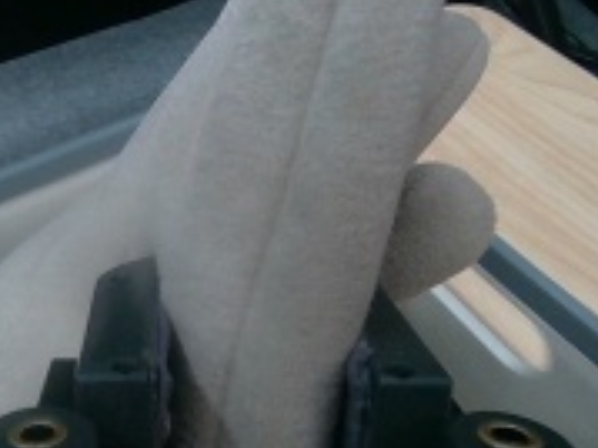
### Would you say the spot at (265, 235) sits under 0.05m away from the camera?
No.

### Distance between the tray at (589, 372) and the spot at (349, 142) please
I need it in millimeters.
About 153mm.

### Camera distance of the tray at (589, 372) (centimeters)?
About 21.2cm.

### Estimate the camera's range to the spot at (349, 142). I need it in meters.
About 0.087m.

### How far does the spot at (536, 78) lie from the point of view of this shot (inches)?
About 17.1in.

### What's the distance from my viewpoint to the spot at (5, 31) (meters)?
About 1.104m.

